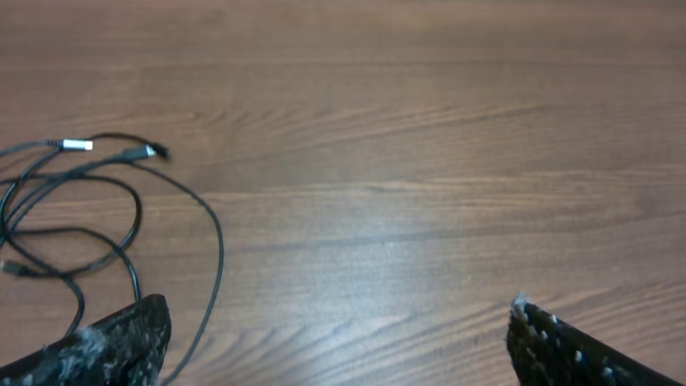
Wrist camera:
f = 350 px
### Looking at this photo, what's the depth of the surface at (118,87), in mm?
Approximately 465 millimetres.

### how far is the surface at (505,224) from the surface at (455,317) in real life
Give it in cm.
Approximately 14.2 centimetres.

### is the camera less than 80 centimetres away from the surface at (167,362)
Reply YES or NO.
YES.

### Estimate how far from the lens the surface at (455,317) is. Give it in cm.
Approximately 38.6 centimetres.

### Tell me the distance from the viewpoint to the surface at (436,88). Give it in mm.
Approximately 535 millimetres.

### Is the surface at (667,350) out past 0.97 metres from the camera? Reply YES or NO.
NO.

